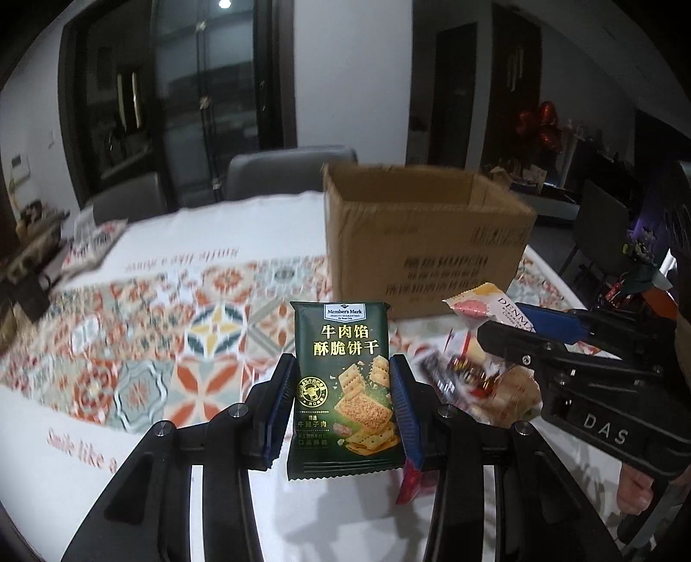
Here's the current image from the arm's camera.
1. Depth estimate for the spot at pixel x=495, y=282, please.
0.292 m
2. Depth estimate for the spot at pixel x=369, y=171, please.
0.325 m
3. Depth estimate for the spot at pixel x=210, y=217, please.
0.565 m
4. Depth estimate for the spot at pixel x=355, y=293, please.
0.277 m
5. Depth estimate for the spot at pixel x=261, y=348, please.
0.290 m
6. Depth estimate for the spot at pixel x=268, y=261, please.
0.419 m
